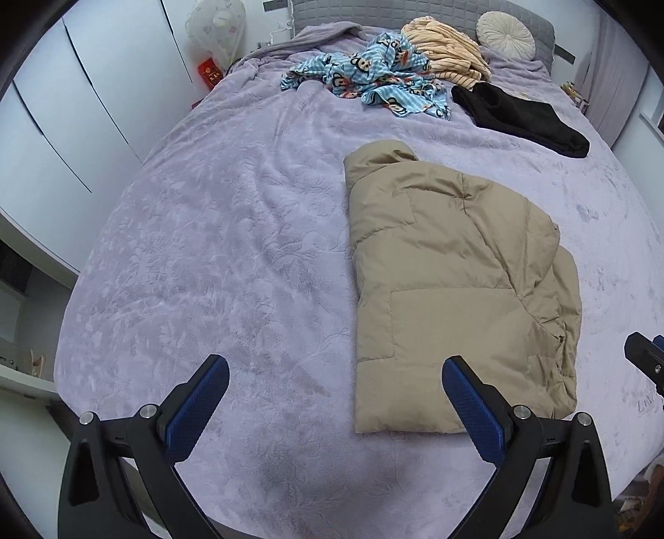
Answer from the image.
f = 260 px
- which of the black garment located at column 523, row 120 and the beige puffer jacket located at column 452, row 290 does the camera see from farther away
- the black garment
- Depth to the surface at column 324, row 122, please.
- 51.0 cm
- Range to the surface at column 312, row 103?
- 55.3 cm
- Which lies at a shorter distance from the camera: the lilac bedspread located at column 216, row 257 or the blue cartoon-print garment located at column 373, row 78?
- the lilac bedspread
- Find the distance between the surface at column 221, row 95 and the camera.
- 57.6 cm
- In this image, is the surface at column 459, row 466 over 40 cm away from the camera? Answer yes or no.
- no
